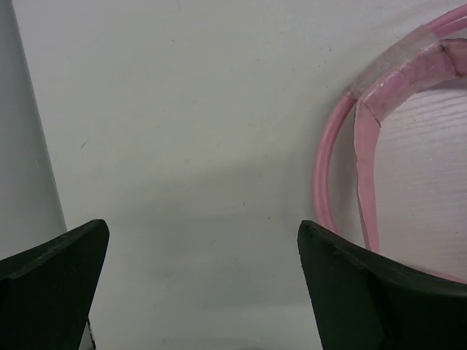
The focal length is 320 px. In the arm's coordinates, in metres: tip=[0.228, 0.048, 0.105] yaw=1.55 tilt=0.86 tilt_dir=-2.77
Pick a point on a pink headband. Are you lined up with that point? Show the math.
Pink headband: pixel (423, 61)
Going straight down, the gripper lands at: (263, 198)
Offset right in the picture ≈ 0.101 m
Offset up in the picture ≈ 0.089 m
Picture right, in the arm's axes = (cos(yaw), sin(yaw)) = (cos(1.55), sin(1.55)) = (0.021, 1.000)
Picture up, in the arm's axes = (-sin(yaw), cos(yaw)) = (-1.000, 0.021)
Move = offset right × picture right + offset up × picture up = 0.101 × (0.021, 1.000) + 0.089 × (-1.000, 0.021) = (-0.087, 0.103) m
New position = tip + move = (0.228, 0.048) + (-0.087, 0.103) = (0.141, 0.151) m
Length of the move = √((-0.087)² + 0.103²) = 0.135 m
Lined up (within 0.02 m)? 0.135 ≥ 0.02, so no
